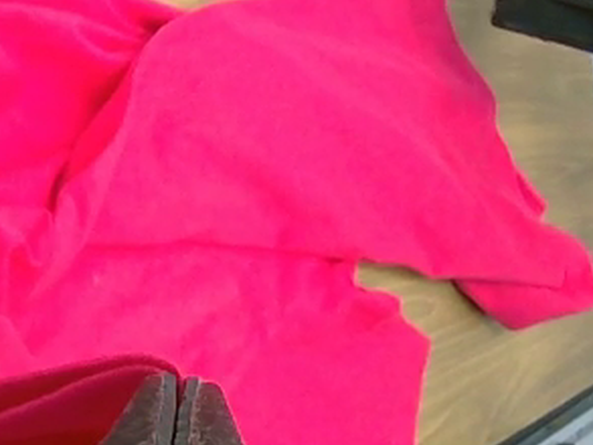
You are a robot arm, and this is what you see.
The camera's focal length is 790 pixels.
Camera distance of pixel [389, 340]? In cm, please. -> 48.0 cm
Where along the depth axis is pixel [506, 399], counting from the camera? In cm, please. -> 59.8 cm
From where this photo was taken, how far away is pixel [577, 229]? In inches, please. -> 29.1 in
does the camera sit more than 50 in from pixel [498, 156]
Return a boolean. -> False
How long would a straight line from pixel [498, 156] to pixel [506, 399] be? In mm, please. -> 179 mm
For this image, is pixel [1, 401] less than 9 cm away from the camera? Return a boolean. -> False
